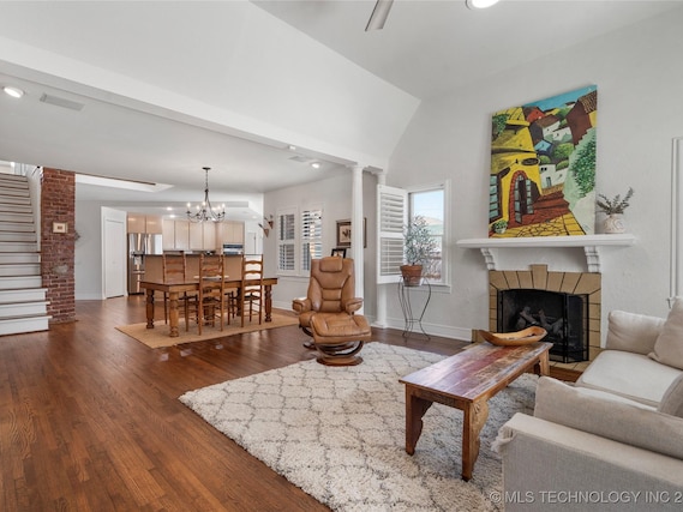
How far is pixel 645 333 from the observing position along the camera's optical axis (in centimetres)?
261

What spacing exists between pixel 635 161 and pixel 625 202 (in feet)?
1.27

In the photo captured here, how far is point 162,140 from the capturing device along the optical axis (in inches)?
178

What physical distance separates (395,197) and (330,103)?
1593 millimetres

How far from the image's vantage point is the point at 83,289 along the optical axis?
8.47 m

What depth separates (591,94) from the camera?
3704 mm

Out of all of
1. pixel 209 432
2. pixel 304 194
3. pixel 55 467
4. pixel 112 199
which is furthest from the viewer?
pixel 112 199

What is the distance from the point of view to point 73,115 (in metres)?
3.72

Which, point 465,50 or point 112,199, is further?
point 112,199

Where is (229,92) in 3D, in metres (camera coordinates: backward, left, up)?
(-3.42, 1.09, 1.59)

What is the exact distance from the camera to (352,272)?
440 cm

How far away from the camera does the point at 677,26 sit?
130 inches

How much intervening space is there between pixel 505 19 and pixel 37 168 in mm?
7371

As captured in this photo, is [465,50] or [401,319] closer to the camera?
[465,50]

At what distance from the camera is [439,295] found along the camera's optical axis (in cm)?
491

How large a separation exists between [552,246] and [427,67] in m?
2.42

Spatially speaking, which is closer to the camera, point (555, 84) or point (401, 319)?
point (555, 84)

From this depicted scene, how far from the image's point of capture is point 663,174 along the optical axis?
3.36 metres

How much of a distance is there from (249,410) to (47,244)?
208 inches

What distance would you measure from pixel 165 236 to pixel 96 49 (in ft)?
27.9

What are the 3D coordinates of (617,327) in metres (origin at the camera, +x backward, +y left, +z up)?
(-2.74, -2.04, -0.53)

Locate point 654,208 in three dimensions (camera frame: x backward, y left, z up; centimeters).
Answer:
(-339, -285, 44)

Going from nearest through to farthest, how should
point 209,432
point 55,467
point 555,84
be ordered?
point 55,467 < point 209,432 < point 555,84
